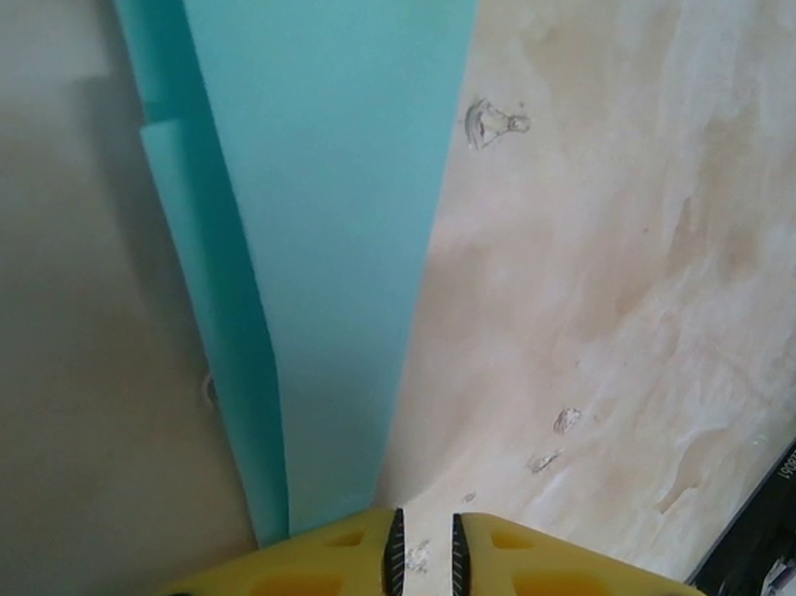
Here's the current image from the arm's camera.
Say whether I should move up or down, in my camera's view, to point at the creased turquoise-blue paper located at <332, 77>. Up
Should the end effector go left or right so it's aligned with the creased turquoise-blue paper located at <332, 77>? Left
